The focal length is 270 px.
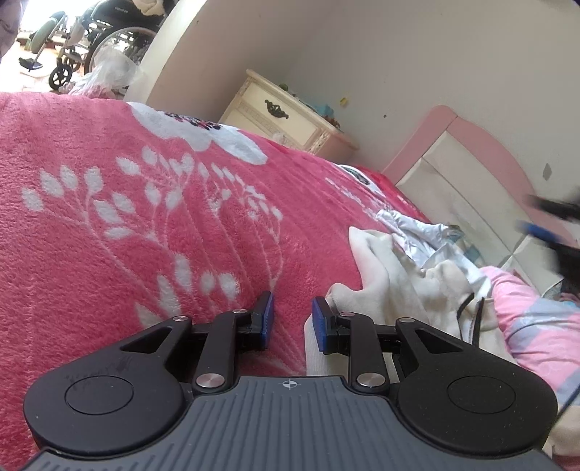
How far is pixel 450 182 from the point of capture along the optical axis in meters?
1.049

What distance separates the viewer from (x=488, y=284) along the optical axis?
43.5 centimetres

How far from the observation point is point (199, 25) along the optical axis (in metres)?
0.855

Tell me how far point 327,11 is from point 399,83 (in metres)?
0.660

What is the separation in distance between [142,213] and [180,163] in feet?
0.242

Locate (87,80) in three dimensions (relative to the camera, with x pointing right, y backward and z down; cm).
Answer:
(-95.1, -83.9, -74.3)

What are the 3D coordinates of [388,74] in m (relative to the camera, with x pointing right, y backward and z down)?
(0.520, -1.180, -0.870)

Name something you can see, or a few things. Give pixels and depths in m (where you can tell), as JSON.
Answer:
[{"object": "wheelchair", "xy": [105, 40], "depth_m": 0.845}, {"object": "cream garment", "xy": [395, 286]}, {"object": "pink blanket", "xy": [145, 203], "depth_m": 0.135}]

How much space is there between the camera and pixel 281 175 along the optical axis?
324 millimetres

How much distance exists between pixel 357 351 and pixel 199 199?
0.139 m

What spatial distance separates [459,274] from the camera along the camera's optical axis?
388 mm

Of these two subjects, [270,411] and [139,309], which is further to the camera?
[139,309]

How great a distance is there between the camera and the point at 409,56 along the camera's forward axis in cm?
109.6

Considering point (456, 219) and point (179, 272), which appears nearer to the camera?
point (179, 272)

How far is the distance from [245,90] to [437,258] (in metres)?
1.106

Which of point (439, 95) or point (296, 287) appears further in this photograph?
point (439, 95)

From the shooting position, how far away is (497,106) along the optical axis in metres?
0.923

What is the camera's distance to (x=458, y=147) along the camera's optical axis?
3.383 feet
